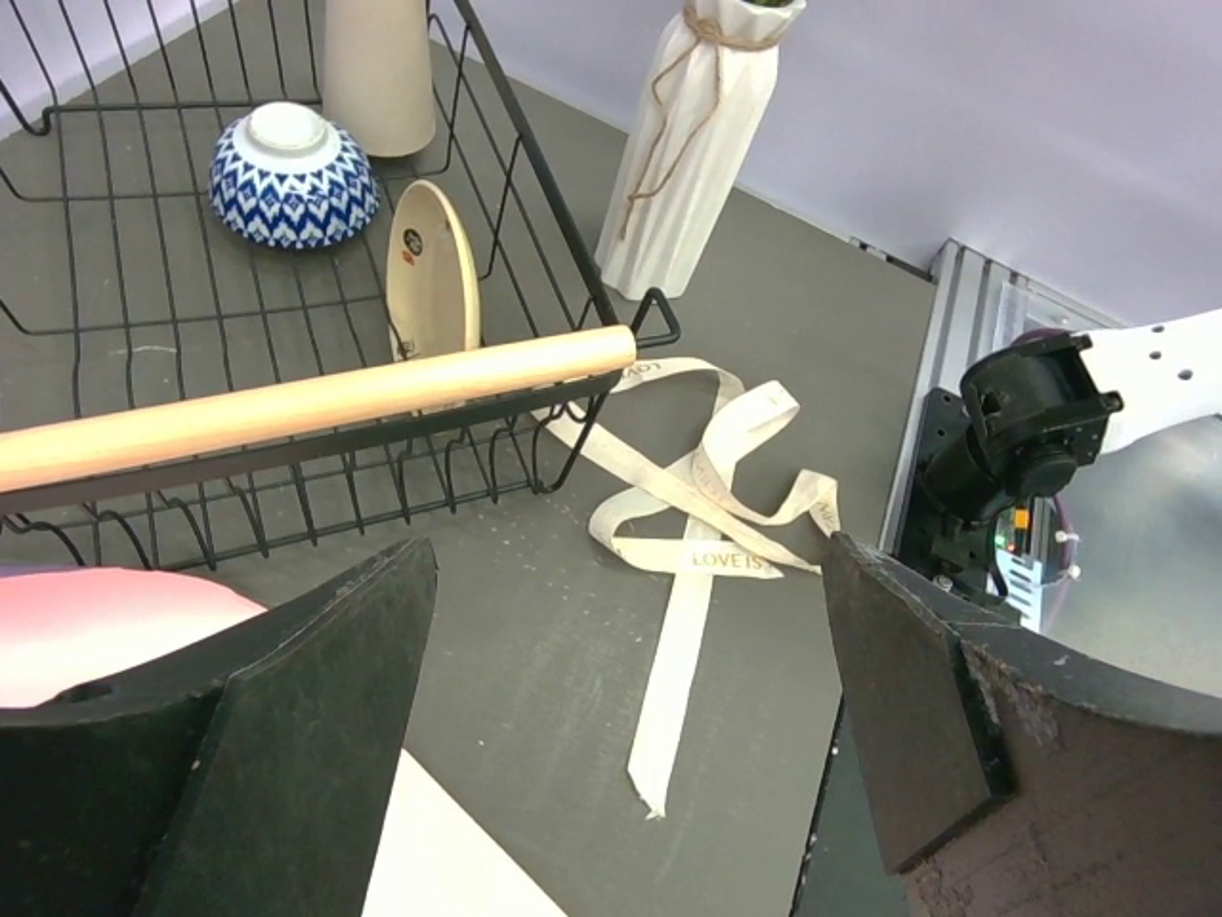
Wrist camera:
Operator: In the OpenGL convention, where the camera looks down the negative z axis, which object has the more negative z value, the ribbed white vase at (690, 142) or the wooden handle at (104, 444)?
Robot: The ribbed white vase
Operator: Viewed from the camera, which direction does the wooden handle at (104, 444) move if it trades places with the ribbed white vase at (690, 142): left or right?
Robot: Right
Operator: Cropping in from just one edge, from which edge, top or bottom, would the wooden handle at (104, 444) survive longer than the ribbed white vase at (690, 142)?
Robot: Top
